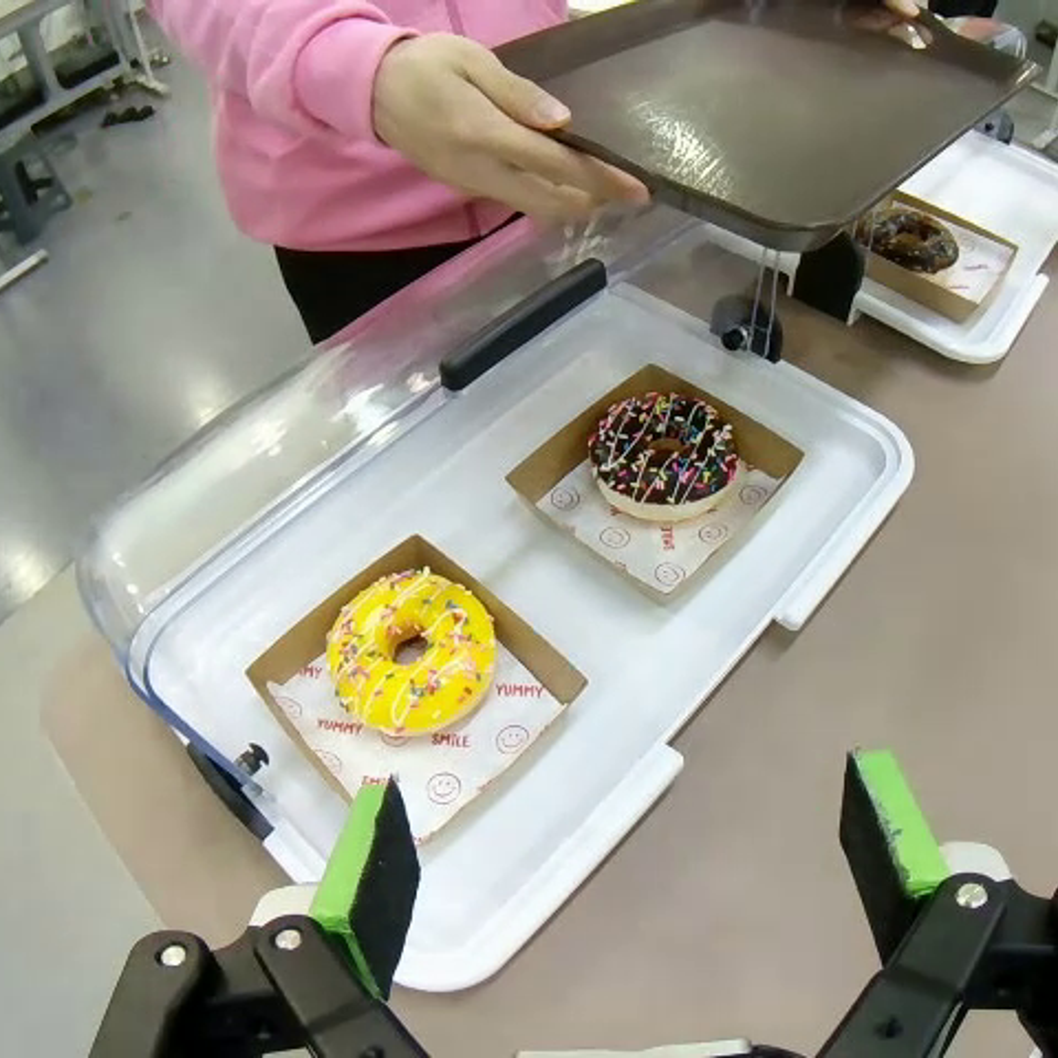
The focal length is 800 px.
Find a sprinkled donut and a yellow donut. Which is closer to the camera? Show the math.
Sprinkled donut: at (664, 446), depth ≈ 48.7 cm
Yellow donut: at (419, 695), depth ≈ 40.1 cm
Comparison: 40.1 < 48.7
Closer: yellow donut
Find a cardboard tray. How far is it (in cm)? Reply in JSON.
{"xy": [298, 649], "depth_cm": 43.2}
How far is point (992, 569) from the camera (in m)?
0.485
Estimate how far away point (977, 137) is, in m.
0.803
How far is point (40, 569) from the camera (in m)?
1.565
